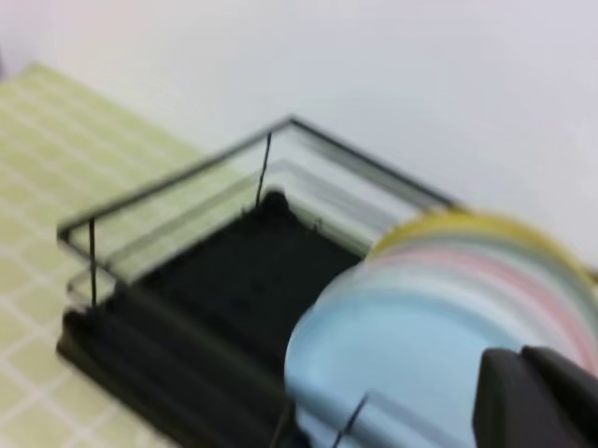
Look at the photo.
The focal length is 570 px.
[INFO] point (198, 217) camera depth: 0.59 m.
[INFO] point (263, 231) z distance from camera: 0.59 m.
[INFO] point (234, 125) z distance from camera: 0.65 m.
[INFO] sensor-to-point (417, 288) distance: 0.34 m.
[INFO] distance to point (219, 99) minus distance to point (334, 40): 0.10 m.
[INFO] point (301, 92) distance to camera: 0.58 m.
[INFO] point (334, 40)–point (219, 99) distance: 0.16 m.
